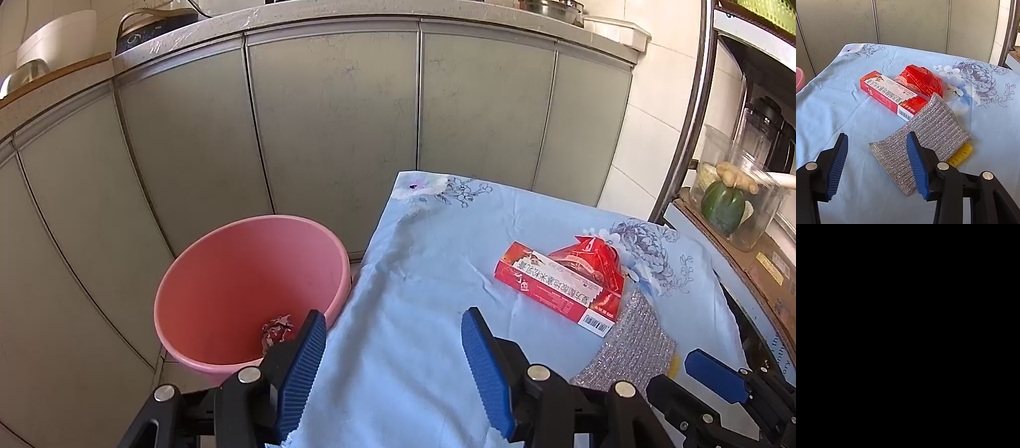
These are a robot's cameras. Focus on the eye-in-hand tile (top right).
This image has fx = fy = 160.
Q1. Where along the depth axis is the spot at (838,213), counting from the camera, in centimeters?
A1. Approx. 14.8 cm.

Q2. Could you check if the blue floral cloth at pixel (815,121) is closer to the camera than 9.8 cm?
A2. No.

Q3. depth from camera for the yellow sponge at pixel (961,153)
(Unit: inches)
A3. Approx. 8.1 in.

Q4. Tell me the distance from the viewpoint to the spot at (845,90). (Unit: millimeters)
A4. Approx. 300 mm.

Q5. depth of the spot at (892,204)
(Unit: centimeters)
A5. Approx. 16.5 cm.

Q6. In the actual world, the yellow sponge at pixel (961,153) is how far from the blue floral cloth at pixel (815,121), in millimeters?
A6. Approx. 242 mm.

